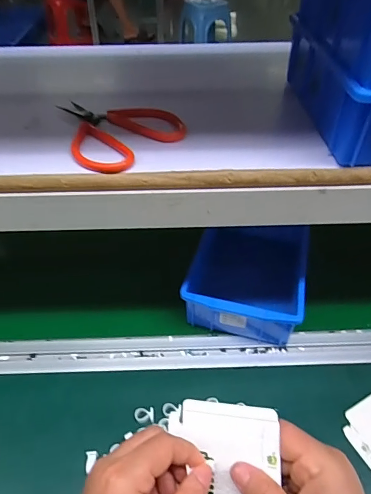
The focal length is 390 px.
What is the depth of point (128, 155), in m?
0.34
